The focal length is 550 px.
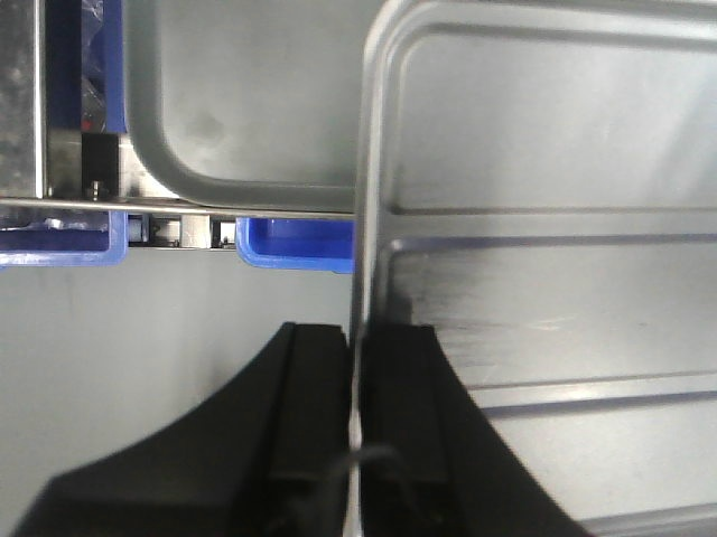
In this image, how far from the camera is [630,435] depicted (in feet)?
0.531

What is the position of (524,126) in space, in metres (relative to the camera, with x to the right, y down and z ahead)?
(0.043, -0.028, 0.134)

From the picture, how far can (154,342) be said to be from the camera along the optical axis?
996 mm

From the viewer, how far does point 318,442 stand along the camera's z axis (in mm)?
80

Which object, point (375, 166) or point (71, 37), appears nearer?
point (375, 166)

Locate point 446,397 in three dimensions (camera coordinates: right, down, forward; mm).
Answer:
(16, 25, 89)

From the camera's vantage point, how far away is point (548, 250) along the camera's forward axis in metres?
0.145

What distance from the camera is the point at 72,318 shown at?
3.157 ft

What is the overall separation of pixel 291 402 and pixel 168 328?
3.176 ft

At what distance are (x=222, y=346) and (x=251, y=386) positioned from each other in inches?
38.66

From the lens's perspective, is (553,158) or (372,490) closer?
(372,490)

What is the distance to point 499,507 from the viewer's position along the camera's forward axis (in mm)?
63

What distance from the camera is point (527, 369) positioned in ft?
0.494

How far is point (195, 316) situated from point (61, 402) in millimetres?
280

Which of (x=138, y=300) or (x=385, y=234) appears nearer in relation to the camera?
(x=385, y=234)

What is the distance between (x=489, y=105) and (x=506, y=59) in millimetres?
11

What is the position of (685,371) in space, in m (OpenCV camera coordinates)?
(0.098, 0.038, 0.162)

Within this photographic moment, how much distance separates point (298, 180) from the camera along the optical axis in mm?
254

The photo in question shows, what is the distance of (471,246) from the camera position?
0.138 meters

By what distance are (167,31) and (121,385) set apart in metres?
0.906

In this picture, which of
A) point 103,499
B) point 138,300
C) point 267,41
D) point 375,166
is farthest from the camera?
point 138,300

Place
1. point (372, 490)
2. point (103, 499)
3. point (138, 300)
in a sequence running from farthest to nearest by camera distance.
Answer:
point (138, 300) > point (372, 490) > point (103, 499)

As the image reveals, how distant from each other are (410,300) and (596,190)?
55 millimetres
